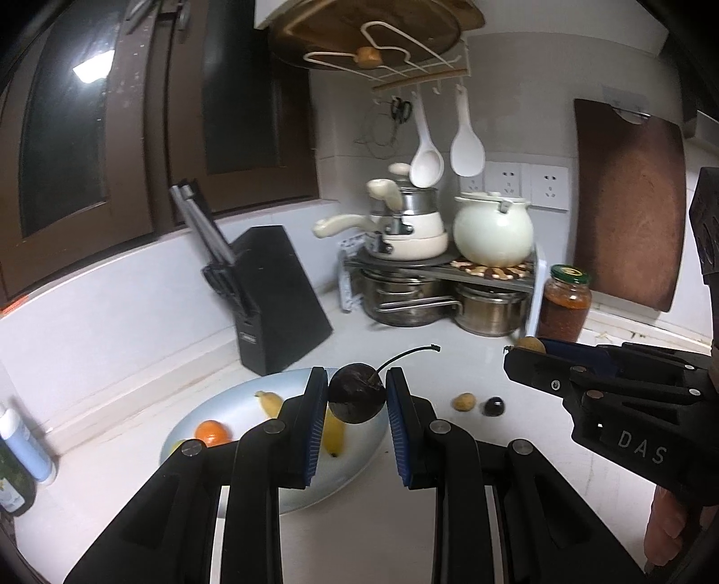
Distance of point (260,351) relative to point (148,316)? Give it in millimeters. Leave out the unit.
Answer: 199
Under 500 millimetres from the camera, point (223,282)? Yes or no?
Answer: yes
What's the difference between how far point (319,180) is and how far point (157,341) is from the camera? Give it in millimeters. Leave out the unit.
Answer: 257
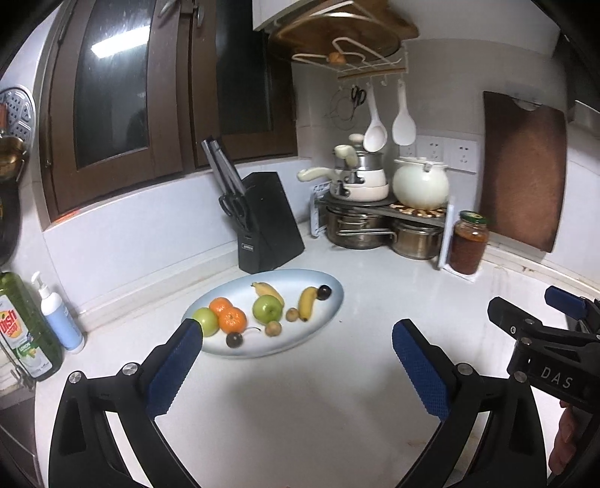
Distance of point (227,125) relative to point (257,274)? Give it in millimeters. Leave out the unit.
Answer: 414
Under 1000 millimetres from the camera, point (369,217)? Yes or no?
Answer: yes
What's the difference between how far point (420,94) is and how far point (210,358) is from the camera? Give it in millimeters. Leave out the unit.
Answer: 165
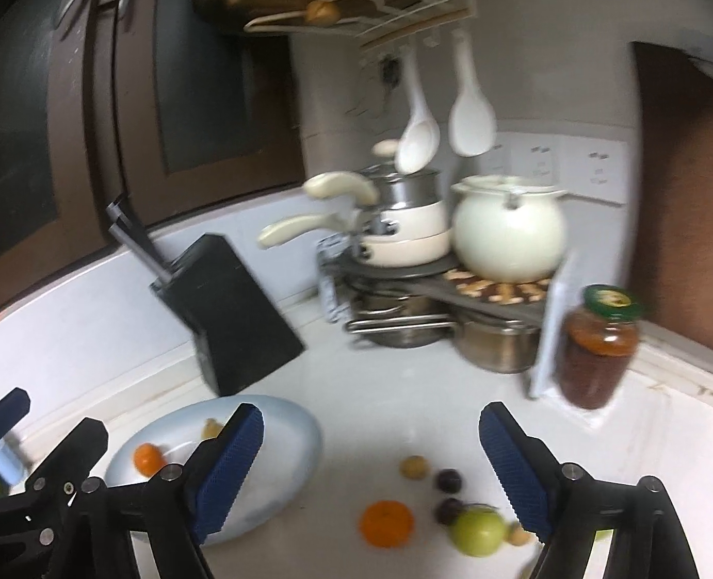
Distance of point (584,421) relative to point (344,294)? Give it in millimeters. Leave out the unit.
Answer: 454
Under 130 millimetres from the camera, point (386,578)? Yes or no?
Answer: no
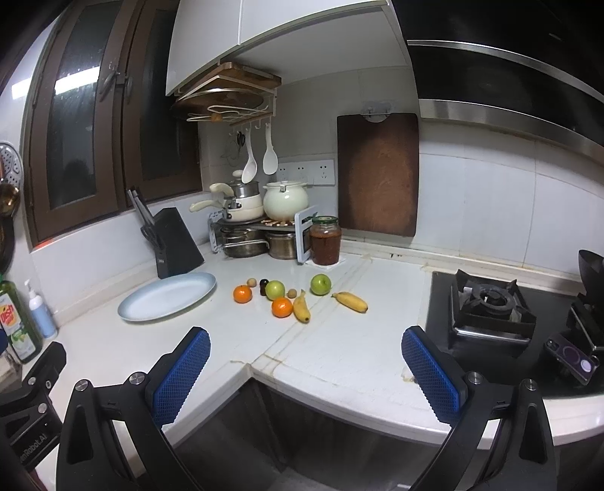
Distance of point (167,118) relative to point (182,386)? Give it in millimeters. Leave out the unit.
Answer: 1005
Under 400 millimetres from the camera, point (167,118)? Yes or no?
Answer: no
